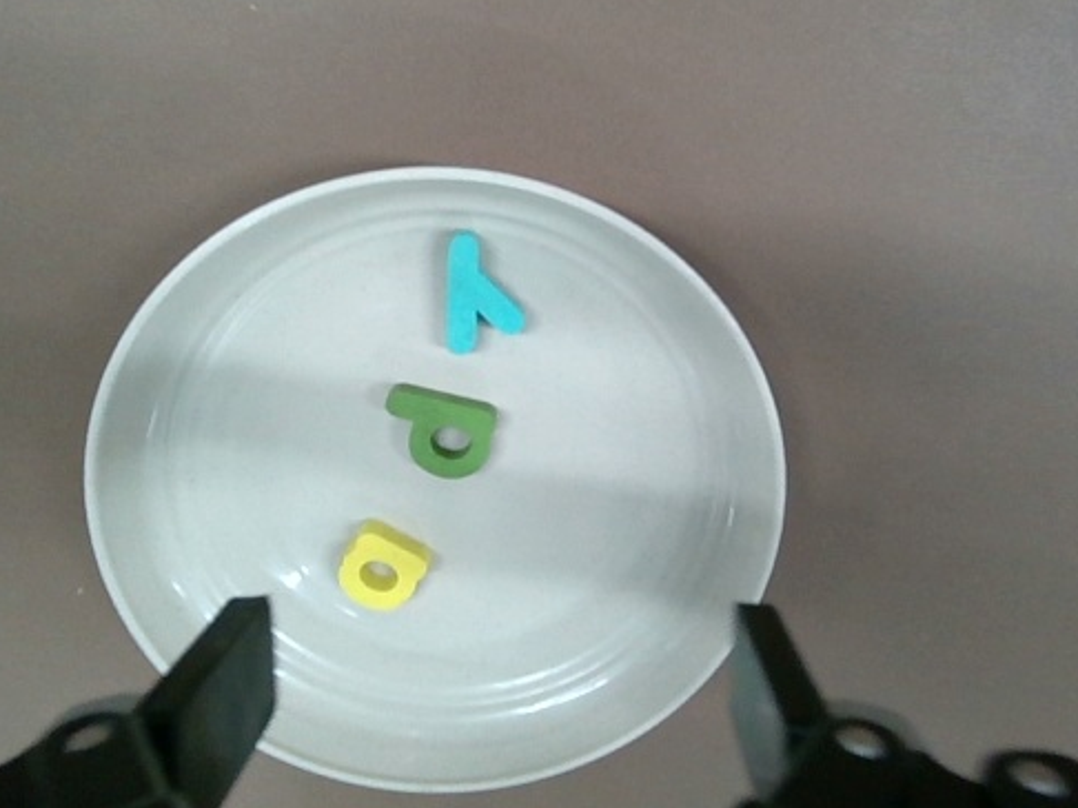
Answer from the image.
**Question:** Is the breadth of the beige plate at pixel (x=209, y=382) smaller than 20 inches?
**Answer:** Yes.

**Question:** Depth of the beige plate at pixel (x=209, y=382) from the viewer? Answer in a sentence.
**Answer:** From where the picture was taken, the beige plate at pixel (x=209, y=382) is about 24.6 centimetres away.

